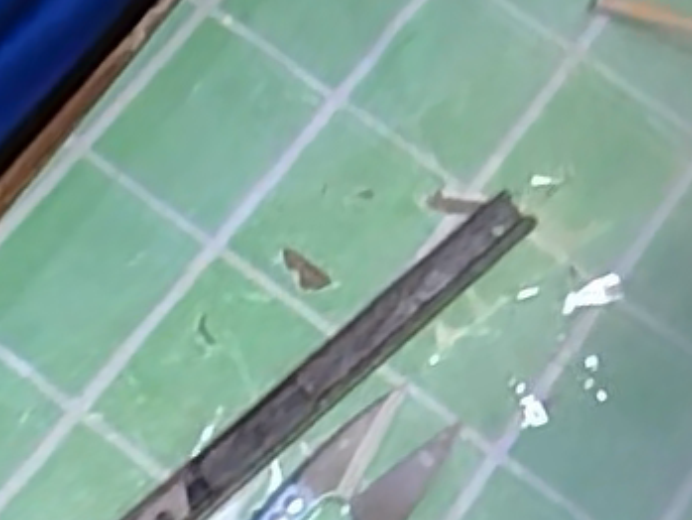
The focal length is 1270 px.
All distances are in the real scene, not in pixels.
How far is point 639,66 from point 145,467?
15.6 centimetres

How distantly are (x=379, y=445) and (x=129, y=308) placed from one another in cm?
6.2

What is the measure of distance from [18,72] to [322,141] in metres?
0.116

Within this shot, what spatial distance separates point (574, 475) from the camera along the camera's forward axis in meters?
0.276

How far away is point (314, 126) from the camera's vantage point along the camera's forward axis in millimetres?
300

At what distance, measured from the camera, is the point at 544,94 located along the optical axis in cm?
31.2

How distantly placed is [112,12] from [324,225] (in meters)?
0.126

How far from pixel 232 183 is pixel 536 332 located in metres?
0.077

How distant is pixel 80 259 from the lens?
27.9cm

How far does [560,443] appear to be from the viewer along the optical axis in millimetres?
279

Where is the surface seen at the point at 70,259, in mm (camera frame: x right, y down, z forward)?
(-61, 0, 279)

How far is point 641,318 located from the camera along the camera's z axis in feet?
0.961

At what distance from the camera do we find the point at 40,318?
272 millimetres

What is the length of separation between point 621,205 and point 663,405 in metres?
0.049

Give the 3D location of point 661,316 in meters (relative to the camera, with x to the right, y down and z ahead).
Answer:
(0.072, 0.013, 0.294)

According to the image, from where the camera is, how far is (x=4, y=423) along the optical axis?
10.33 inches

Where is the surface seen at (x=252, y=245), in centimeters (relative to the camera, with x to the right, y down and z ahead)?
(-2.1, -0.3, 28.6)

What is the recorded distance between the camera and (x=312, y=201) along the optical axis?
11.53 inches
